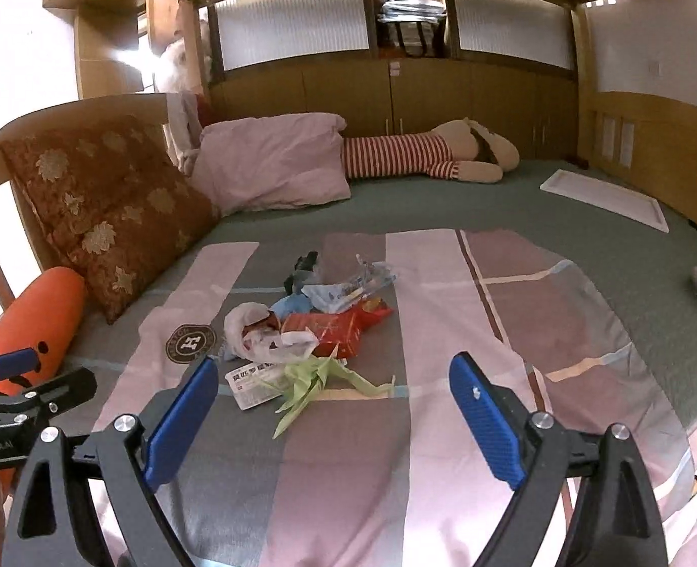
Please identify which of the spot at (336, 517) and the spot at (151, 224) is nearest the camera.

the spot at (336, 517)

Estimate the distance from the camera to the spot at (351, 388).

roughly 32.4 cm

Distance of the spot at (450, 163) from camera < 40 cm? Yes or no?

no

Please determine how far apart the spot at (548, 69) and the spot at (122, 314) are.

roughly 190.3 cm

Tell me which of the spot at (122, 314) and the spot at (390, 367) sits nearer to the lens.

the spot at (390, 367)

